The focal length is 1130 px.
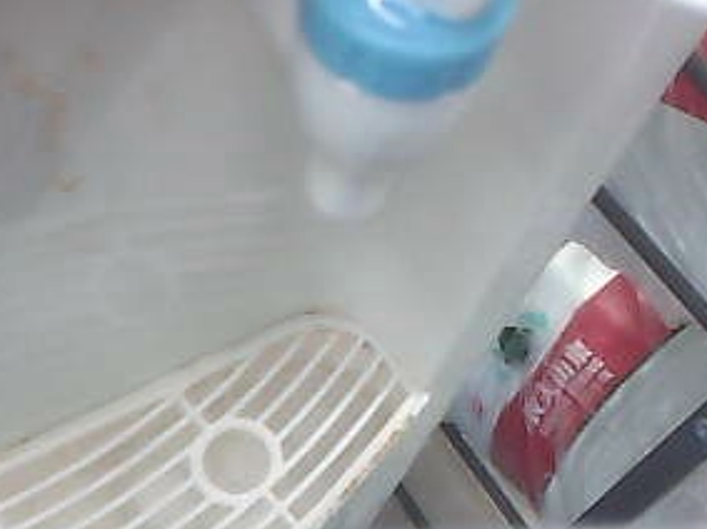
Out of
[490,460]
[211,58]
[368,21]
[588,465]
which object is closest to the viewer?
[368,21]

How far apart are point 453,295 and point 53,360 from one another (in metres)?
0.10

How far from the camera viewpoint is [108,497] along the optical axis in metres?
0.29

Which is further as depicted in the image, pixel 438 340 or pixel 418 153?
pixel 438 340

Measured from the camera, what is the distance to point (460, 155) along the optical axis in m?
0.24

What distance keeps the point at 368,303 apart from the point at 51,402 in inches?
3.37

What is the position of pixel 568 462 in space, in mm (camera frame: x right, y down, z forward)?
(139, 129, 732)

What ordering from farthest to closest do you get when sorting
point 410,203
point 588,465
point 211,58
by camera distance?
point 588,465
point 410,203
point 211,58

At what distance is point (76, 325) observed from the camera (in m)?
0.25

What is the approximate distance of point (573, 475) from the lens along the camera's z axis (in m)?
0.73

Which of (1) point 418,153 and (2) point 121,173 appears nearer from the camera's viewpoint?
(1) point 418,153

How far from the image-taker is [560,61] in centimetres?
19.9

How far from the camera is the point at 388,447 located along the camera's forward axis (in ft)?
1.01

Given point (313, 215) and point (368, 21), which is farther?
point (313, 215)

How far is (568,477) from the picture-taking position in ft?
2.40

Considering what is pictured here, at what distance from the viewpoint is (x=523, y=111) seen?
0.705ft

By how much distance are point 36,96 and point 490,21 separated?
8.7cm

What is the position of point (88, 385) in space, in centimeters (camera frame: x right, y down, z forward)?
(-6.5, 3.0, 28.1)

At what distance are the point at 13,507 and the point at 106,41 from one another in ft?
0.49

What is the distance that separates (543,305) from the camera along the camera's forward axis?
0.76 m

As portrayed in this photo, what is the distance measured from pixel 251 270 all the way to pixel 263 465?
0.06m

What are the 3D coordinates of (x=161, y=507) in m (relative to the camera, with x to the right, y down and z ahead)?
(-0.049, 0.062, 0.290)

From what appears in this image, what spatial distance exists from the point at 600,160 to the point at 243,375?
4.82 inches
